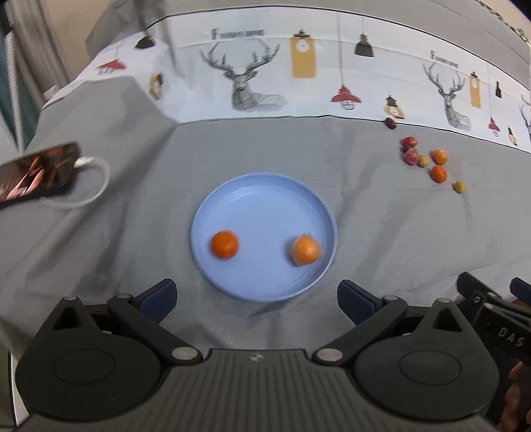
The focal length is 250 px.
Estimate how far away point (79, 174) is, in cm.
24.4
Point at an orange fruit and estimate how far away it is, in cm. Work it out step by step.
Position in the image: (224, 243)
Endpoints: (224, 230), (224, 259)
Size in the image = 259 − 230 = 29 px
True size ≈ 3.8 cm
Depth = focal length × true size ÷ size in the image = 250 × 3.8 ÷ 29 = 32.8 cm
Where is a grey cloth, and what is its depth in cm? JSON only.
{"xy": [410, 234], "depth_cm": 35.8}
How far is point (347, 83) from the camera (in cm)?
53.5
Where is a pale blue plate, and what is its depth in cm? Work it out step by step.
Position in the image: (268, 209)
Endpoints: (190, 237), (337, 237)
Size in the image = 337 − 190 = 147 px
True size ≈ 20.5 cm
Depth = focal length × true size ÷ size in the image = 250 × 20.5 ÷ 147 = 34.9 cm
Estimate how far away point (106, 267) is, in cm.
27.7
